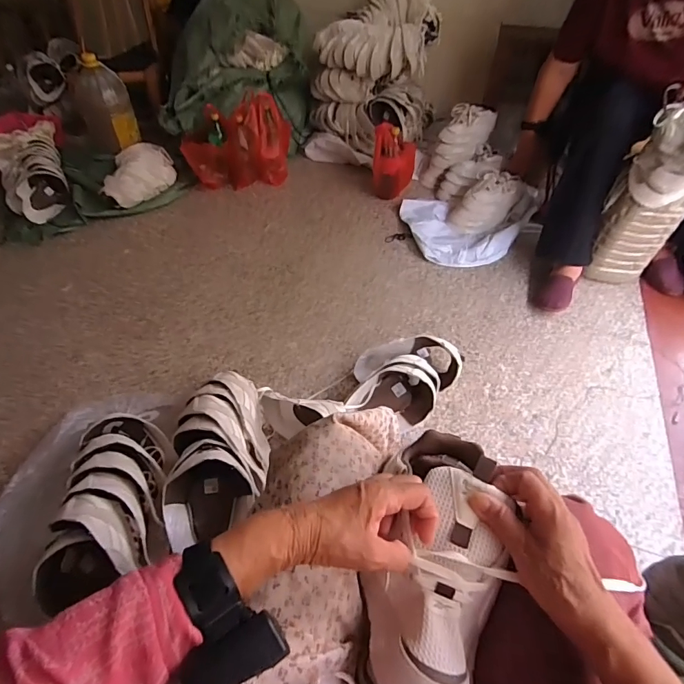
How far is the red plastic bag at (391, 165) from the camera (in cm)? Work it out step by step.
Edge pixels: (390, 123), (384, 200)
Real size ≈ 27.1 cm
Size in pixels = √((390 − 384)² + (200 − 123)²) = 77 px
Focal length ≈ 430 px
Depth = focal length × real size / size in pixels = 430 × 27.1 / 77 = 151.3 cm
